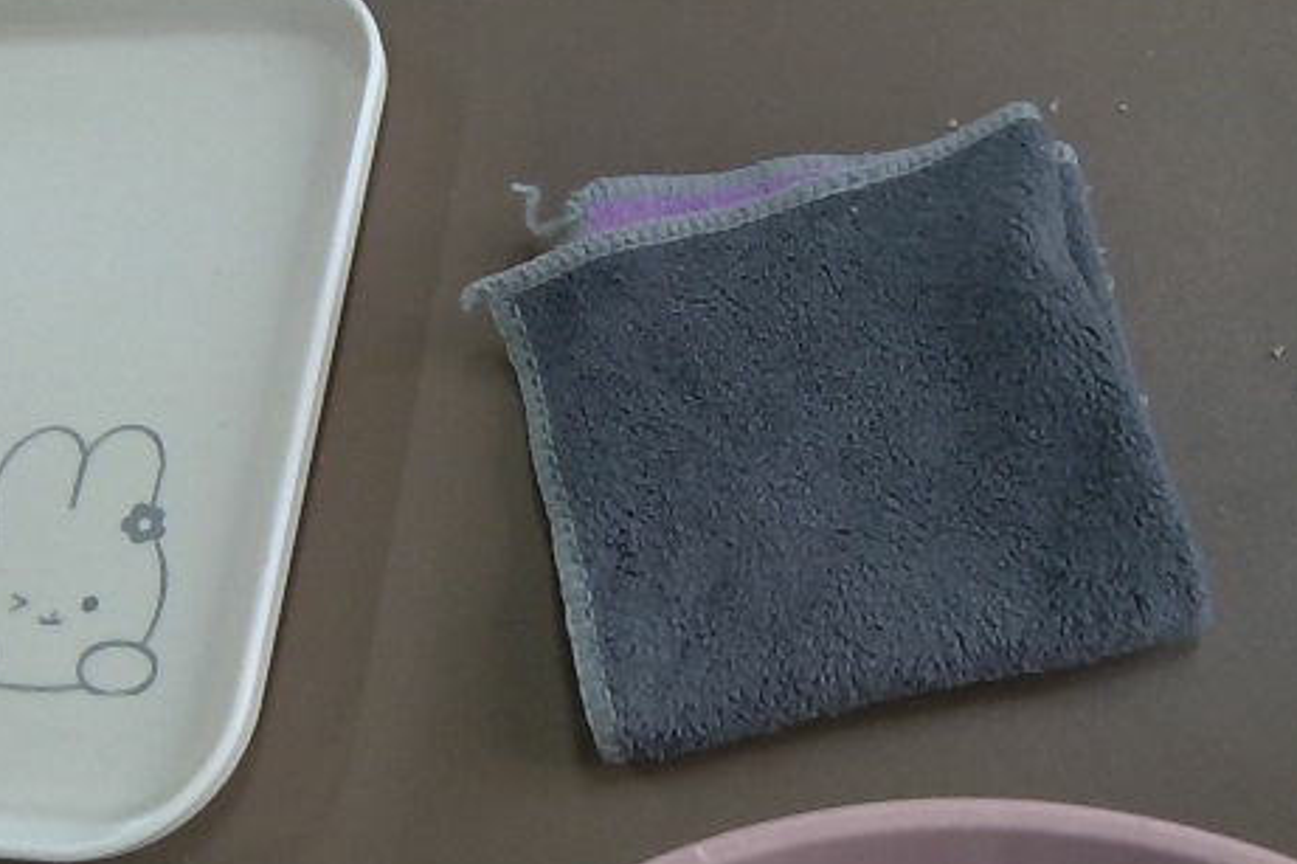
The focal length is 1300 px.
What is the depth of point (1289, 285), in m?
0.277
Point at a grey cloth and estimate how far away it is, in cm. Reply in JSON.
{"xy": [848, 462], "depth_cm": 26.7}
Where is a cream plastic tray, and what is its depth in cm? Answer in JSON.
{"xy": [111, 167], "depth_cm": 32.7}
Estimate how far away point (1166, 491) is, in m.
0.248
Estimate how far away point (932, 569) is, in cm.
25.5
